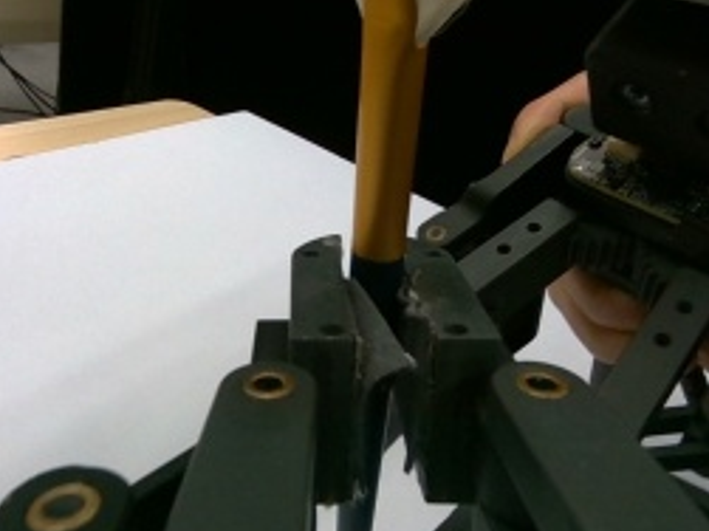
**Depth-wise, the spot at (487, 230) or the brush at (388, 120): which comes first? Answer in a sentence.**
The brush at (388, 120) is nearer the lens.

**The spot at (484, 238) — depth? Answer in a sentence.**
The depth is 17.2 centimeters.

**What is the Euclidean distance between the brush at (388, 120) and the spot at (91, 450)? Tell me briefly.**
Around 22.9 centimeters, point to point.

**When you look at this photo, can you tell me which of the two, the spot at (574, 159) or the spot at (461, 405), is positioned farther away from the camera that took it? Answer in a sentence.**
The spot at (574, 159) is further.

**The spot at (55, 190) vs the spot at (91, 450): is the first one nearer the camera? Return a boolean.**
false

**What distance is the spot at (651, 63) from the camera at? Tell me briefly.**
Looks like 14.0 centimeters.

